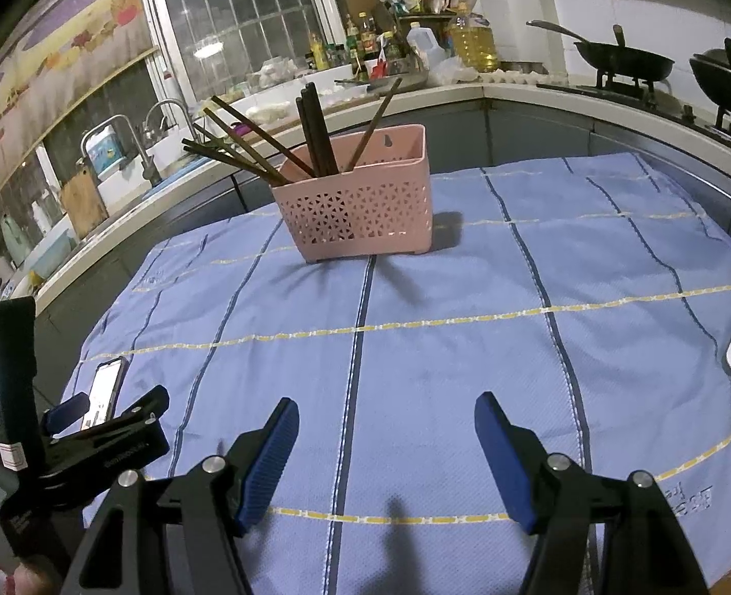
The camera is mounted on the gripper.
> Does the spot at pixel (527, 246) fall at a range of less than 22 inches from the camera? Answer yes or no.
yes
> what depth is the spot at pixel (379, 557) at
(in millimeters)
141 millimeters
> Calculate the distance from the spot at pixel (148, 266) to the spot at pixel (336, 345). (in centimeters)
51.0 centimeters
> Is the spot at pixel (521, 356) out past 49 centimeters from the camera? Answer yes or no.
no
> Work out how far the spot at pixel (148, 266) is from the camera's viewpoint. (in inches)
21.0 inches
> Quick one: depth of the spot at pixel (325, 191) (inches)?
11.8 inches
